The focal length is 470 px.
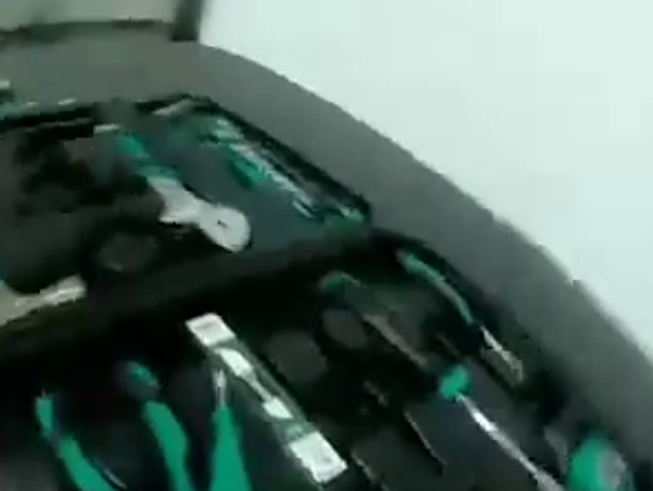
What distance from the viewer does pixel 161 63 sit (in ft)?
2.343

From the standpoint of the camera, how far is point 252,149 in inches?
16.33

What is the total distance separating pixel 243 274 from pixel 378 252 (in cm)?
11.0

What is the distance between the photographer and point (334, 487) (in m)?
0.175

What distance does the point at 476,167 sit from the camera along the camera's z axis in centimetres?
60.2

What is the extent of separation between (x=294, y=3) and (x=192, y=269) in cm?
66.8

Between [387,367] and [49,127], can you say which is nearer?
[387,367]

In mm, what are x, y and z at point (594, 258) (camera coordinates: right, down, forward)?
(325, -3, 503)

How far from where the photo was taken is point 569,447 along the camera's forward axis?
0.768ft

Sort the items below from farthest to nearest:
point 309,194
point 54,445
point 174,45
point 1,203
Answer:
1. point 174,45
2. point 309,194
3. point 1,203
4. point 54,445

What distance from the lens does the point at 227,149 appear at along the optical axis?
40.3cm

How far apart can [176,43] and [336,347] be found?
86.6 cm

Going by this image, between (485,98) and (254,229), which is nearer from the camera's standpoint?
(254,229)

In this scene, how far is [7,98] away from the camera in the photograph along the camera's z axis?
1.575 ft

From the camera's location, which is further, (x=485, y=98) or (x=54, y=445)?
(x=485, y=98)

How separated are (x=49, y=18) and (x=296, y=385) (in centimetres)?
92.0

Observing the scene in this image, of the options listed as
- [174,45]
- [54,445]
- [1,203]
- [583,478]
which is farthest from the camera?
[174,45]

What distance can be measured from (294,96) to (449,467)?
585 mm

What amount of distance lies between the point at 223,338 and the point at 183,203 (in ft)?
0.408

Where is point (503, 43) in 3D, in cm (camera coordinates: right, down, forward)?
(23.2, -26.0, 52.8)

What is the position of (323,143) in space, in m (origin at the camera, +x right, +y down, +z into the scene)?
(0.000, -0.113, 0.516)

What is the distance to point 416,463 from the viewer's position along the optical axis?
0.197 m

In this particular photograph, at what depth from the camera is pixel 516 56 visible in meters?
0.520
